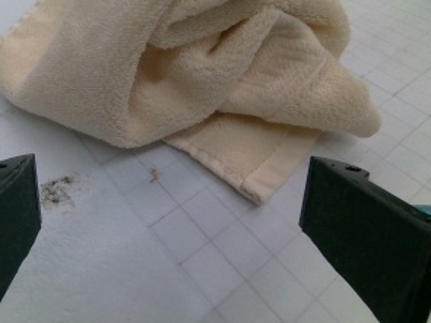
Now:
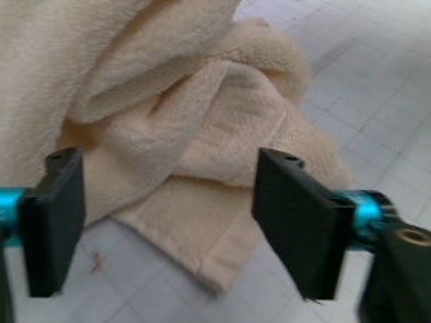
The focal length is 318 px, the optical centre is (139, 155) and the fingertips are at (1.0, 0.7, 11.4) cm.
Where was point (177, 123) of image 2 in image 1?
[234, 56]
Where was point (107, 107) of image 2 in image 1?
[179, 37]
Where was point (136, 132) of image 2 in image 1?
[199, 61]
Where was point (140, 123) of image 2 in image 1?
[203, 56]
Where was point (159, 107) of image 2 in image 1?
[218, 47]
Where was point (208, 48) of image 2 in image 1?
out of view
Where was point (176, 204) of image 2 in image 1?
[223, 135]
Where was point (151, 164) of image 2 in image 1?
[209, 90]
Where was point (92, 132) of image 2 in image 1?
[162, 63]
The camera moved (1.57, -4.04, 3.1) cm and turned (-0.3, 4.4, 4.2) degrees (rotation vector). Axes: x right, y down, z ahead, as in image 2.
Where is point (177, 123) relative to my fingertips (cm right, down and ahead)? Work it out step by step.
Same point in image 1: (234, 56)
Lens distortion: small
With the camera's turn undone = (234, 56) rotated by (0.3, -4.4, -4.2) degrees = (201, 50)
Disparity in y = 50 - 123 = -73 px
Pixels from centre = 50 - 155 = -105 px
Depth = (focal length · move down - pixels from centre · move ahead) / disparity = (318 · (-4.04) - (-105) · 3.1) / (-73) = (-1284.72 - (-325.5)) / (-73) = -959.22 / (-73) = 13.1 cm
Right of the camera = (x - centre x) · depth / focal length = (177 - 139) · 13.1 / 318 = 1.6 cm
Down from the camera = (y - centre y) · depth / focal length = (123 - 155) · 13.1 / 318 = -1.3 cm
Offset = (right, down, depth) - fingertips = (1.6, -1.3, 13.1) - (1.0, 0.7, 11.4) = (0.6, -2.0, 1.7) cm
Is that point where the fingertips would close? no
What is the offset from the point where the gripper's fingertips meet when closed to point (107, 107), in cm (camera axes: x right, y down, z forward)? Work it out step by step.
Same point in image 1: (179, 37)
Lens distortion: small
With the camera's turn undone = (179, 37) rotated by (0.3, -4.4, -4.2) degrees = (146, 34)
Disparity in y = 34 - 107 = -73 px
Pixels from centre = 34 - 155 = -121 px
Depth = (focal length · move down - pixels from centre · move ahead) / disparity = (318 · (-4.04) - (-121) · 3.1) / (-73) = (-1284.72 - (-375.1)) / (-73) = -909.62 / (-73) = 12.5 cm
Right of the camera = (x - centre x) · depth / focal length = (107 - 139) · 12.5 / 318 = -1.3 cm
Down from the camera = (y - centre y) · depth / focal length = (107 - 155) · 12.5 / 318 = -1.9 cm
Offset = (right, down, depth) - fingertips = (-1.3, -1.9, 12.5) - (1.0, 0.7, 11.4) = (-2.3, -2.6, 1.1) cm
Is that point where the fingertips would close? no
